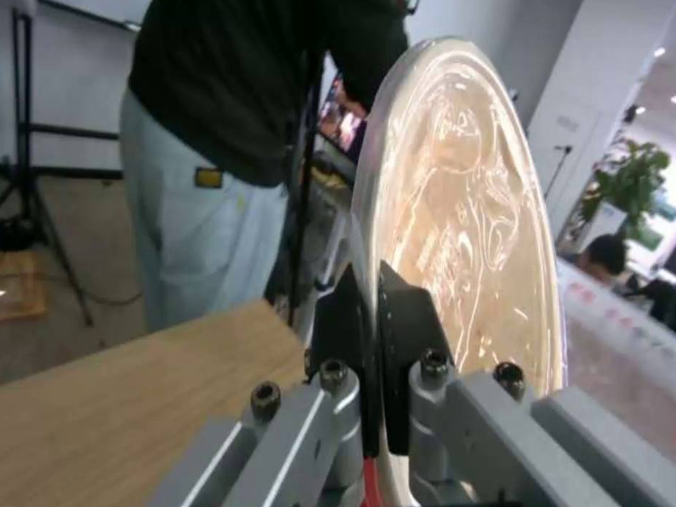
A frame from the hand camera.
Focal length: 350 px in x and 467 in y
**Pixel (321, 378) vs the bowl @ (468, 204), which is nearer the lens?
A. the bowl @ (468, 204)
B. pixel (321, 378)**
B.

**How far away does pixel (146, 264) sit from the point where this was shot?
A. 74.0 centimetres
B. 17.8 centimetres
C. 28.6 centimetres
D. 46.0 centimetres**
A.

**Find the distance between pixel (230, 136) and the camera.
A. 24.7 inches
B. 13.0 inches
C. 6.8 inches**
A.

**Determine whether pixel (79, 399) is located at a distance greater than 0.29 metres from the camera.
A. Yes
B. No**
A.

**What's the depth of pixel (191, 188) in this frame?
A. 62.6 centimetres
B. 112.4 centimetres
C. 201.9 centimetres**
A.

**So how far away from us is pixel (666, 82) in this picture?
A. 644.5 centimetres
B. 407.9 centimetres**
B.

